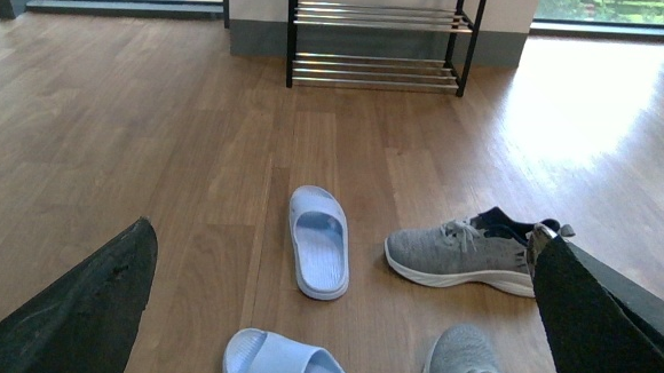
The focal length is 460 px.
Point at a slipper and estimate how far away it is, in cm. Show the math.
Location: (318, 230)
Edges: (294, 243), (347, 241)
Size in the image = √((347 - 294)² + (243 - 241)²) = 53 px
Actual size ≈ 8.7 cm
Depth = focal length × actual size / size in the image = 460 × 8.7 / 53 = 75.5 cm
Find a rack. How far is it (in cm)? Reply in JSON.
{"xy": [309, 69], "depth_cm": 139.0}
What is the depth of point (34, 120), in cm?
112.1
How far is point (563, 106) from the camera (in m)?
1.197
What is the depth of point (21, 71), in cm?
137.4
